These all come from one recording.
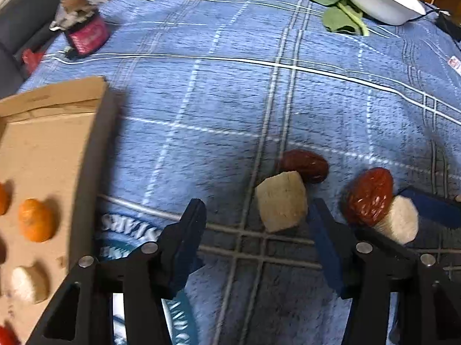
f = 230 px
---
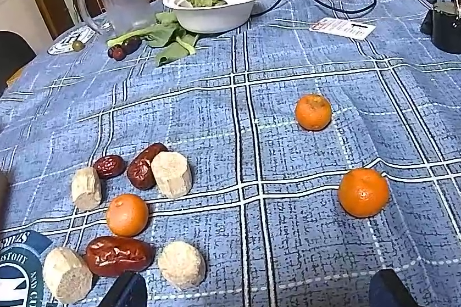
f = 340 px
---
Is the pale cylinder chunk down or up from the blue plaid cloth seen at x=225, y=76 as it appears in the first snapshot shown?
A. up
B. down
B.
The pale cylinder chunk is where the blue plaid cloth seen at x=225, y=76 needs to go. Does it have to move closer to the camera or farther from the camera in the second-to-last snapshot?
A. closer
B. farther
A.
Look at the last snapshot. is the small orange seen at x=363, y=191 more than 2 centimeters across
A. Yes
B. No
A.
